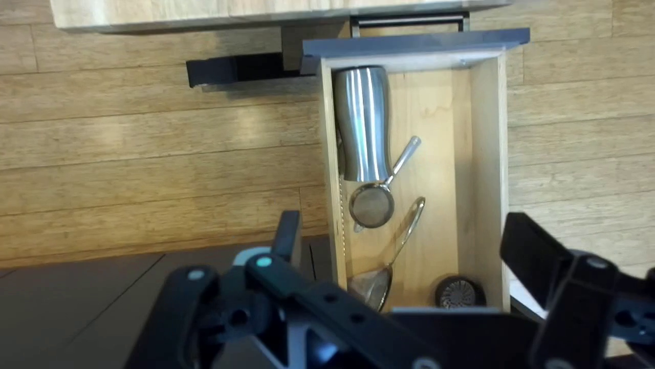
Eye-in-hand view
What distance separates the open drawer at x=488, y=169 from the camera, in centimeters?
60.5 centimeters
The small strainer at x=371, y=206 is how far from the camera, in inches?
24.8 inches
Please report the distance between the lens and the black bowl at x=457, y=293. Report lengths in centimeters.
64.9 centimeters
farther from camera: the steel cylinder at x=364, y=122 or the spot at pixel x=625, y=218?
the spot at pixel x=625, y=218
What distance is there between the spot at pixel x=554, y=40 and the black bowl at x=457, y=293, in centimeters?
104.8 centimeters
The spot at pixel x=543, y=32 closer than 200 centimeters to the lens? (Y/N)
Y
